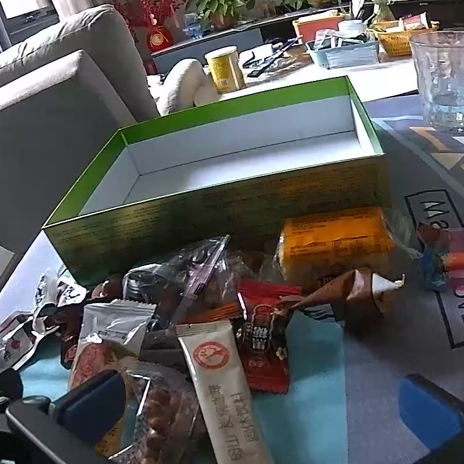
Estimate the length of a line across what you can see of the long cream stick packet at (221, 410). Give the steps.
Physical span ≈ 2.5 cm
Endpoints: (203, 417), (251, 401)
Span in the image = √((251 - 203)² + (417 - 401)²) = 51 px
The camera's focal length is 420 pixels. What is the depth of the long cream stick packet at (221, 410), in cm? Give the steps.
Depth = focal length · physical span / span in the image = 420 · 2.5 / 51 = 20.6 cm
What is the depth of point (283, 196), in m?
0.287
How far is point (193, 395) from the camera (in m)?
0.210
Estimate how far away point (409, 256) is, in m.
0.259
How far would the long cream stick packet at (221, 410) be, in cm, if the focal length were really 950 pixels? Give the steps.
Depth = focal length · physical span / span in the image = 950 · 2.5 / 51 = 46.6 cm
